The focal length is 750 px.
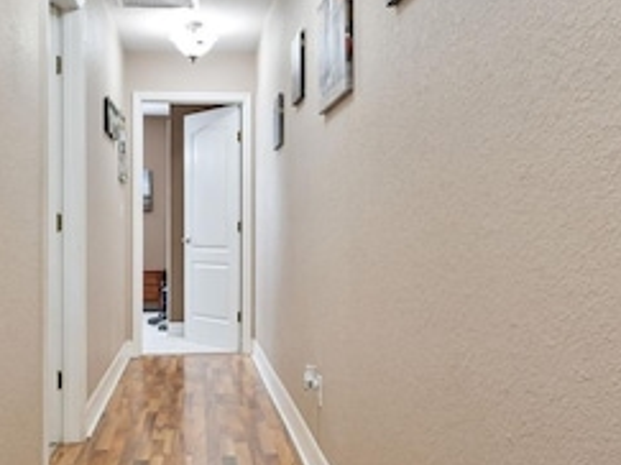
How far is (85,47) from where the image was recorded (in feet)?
12.2

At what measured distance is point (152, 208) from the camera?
8528 millimetres

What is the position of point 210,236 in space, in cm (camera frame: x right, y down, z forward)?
(-88, 3, 646)

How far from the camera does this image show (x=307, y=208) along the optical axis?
3.40 metres

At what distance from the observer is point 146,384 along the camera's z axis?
193 inches

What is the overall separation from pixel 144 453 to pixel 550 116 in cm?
285

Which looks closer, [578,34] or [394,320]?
[578,34]

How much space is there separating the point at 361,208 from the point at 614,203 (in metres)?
1.43

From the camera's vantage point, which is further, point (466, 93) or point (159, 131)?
point (159, 131)

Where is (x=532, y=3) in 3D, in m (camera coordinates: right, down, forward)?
(0.34, -0.35, 1.17)

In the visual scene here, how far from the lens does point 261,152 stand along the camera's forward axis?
5533 millimetres

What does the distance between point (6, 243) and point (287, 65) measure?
7.54 ft

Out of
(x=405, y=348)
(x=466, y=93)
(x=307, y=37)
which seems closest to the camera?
(x=466, y=93)

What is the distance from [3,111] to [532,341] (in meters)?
1.67

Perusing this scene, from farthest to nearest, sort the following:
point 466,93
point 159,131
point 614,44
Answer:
point 159,131, point 466,93, point 614,44

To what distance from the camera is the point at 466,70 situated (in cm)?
146

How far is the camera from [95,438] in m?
3.68

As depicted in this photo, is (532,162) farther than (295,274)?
No

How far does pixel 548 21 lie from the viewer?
1.12m

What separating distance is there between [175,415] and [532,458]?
3258 millimetres

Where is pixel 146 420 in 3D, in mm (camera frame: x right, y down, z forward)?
(-897, 1024, 4022)

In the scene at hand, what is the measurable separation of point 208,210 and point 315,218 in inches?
135

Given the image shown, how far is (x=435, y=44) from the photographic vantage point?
1.64 meters
